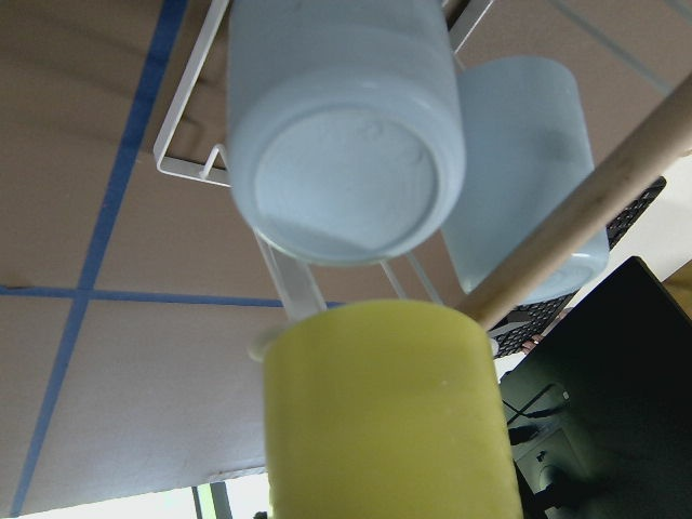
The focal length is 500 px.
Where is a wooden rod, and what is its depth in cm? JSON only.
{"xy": [584, 205], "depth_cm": 13.7}
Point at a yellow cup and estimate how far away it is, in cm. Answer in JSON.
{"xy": [384, 423], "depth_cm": 10.3}
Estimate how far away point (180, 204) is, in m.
0.307
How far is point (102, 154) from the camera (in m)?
0.264
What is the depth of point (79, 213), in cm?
28.7
